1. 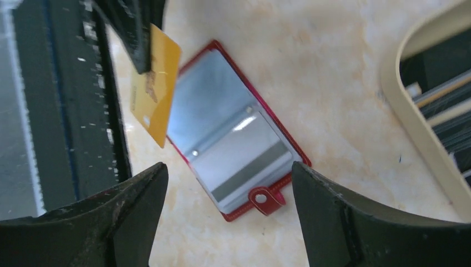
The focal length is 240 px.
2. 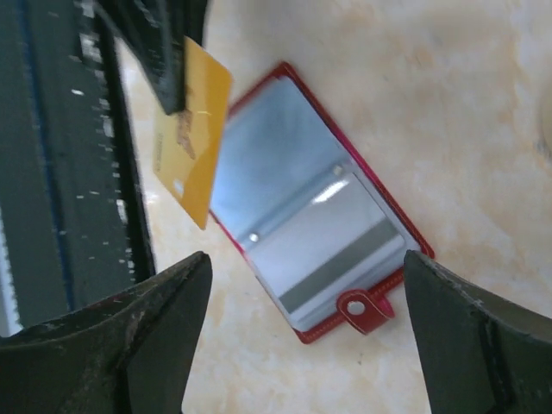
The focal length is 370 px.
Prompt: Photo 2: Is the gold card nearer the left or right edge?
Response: left

